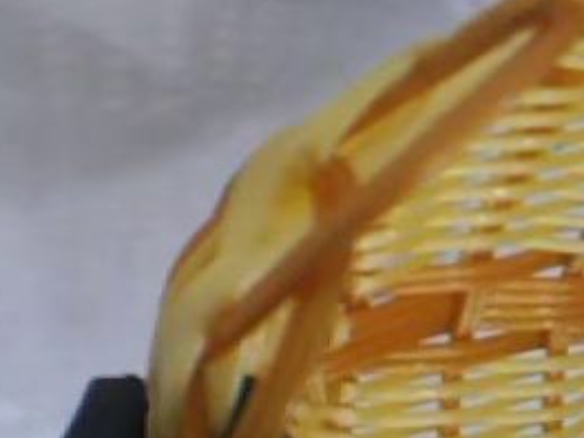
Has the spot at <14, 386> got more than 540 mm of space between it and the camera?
no

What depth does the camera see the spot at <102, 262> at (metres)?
0.244 m or so.

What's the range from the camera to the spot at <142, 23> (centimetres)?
Roughly 23.4 cm from the viewpoint.

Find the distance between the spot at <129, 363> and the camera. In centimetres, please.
Roughly 25.3 cm.

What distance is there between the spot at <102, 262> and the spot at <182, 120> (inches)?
Somewhere around 1.4 in.

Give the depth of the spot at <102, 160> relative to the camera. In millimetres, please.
Looks like 237 mm.

